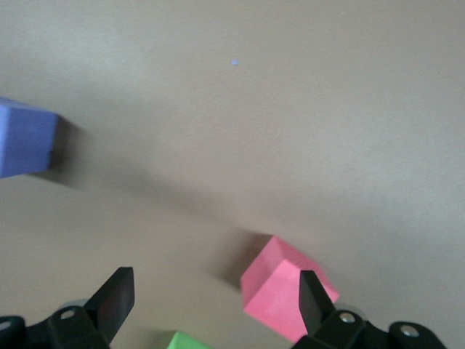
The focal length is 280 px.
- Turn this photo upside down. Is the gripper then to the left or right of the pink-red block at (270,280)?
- Right.
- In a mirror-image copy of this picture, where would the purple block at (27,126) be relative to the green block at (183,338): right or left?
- Right.
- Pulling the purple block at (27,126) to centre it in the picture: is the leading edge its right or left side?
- Right.
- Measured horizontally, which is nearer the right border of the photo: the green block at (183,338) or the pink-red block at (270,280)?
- The pink-red block.
